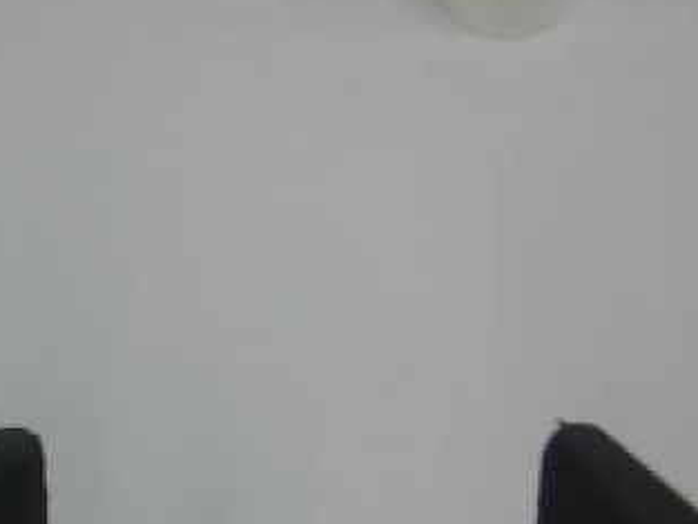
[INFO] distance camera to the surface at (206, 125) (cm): 46
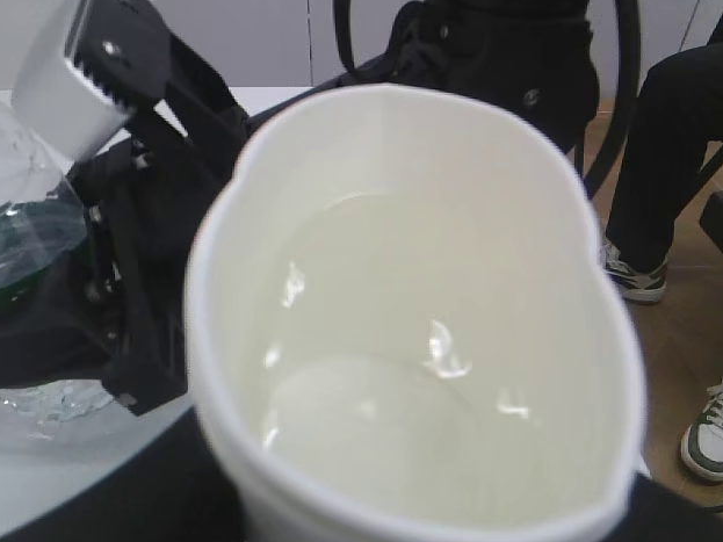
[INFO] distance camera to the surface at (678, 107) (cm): 109
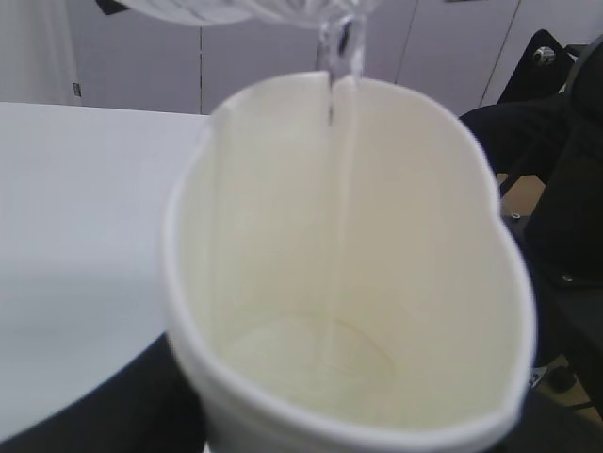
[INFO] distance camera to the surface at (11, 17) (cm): 101
